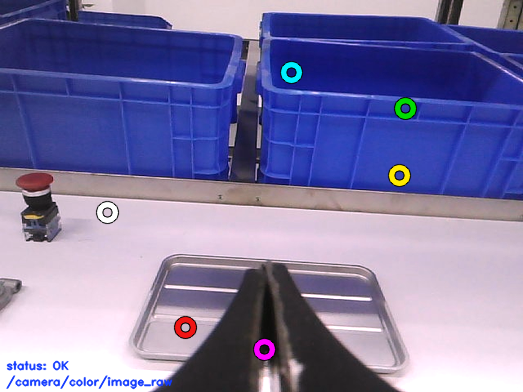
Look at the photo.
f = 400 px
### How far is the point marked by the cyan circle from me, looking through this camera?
73.3 centimetres

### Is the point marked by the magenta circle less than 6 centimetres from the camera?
no

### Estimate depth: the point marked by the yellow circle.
54.4 centimetres

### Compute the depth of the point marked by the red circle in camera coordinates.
35.3 centimetres

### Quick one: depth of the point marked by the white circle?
51.8 centimetres

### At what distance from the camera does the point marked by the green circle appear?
50.0 centimetres

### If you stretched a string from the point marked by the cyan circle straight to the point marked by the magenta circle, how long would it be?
69.4 centimetres

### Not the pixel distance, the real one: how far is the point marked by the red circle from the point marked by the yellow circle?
34.6 centimetres

